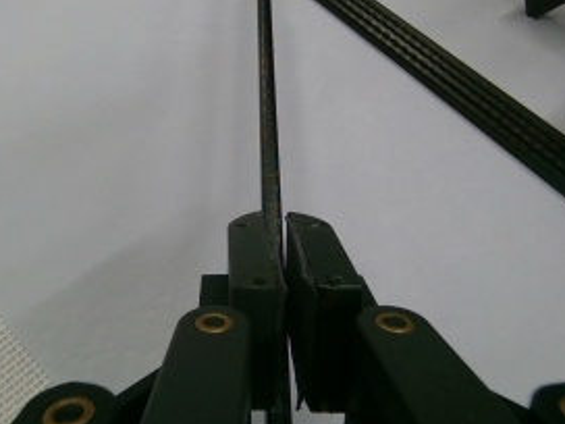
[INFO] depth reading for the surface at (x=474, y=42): 21 cm
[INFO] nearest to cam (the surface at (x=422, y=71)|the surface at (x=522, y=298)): The surface at (x=522, y=298)
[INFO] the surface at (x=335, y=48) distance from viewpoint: 19 cm
